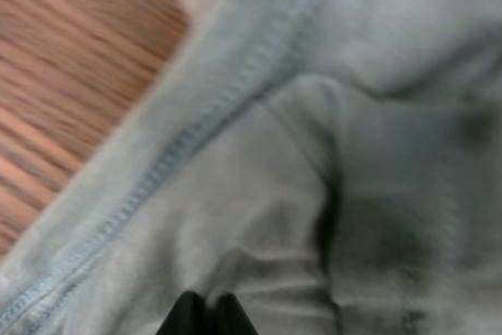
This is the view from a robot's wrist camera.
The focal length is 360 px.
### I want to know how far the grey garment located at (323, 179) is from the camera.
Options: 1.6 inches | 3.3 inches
3.3 inches

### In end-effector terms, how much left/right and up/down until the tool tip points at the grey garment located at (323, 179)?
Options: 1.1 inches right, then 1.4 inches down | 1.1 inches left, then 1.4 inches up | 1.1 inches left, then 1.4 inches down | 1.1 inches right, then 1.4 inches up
1.1 inches right, then 1.4 inches up

